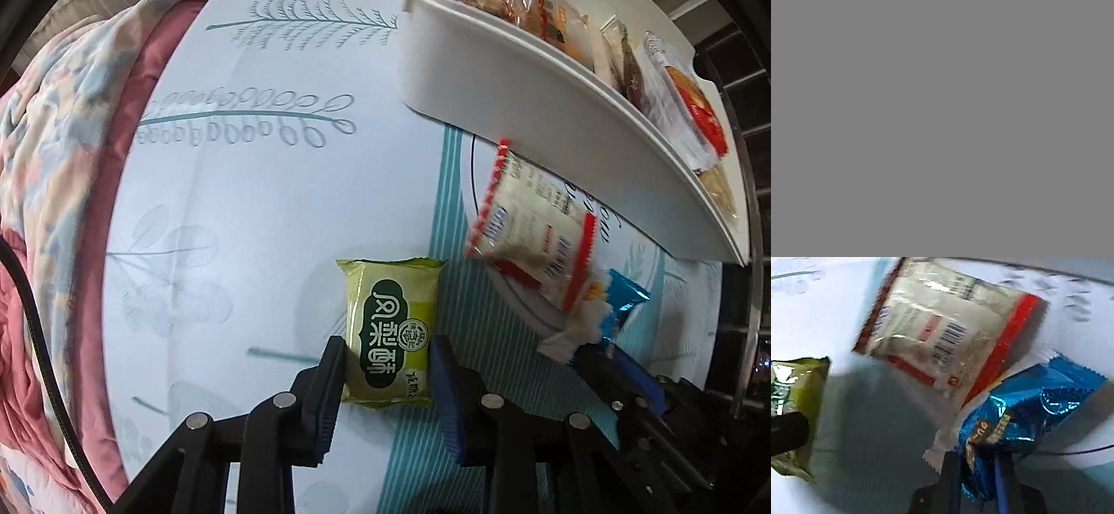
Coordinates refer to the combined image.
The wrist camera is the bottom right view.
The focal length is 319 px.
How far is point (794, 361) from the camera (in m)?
0.162
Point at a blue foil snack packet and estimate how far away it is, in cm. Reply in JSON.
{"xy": [1027, 411], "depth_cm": 12.5}
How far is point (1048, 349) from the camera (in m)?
0.169
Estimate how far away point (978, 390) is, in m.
0.168
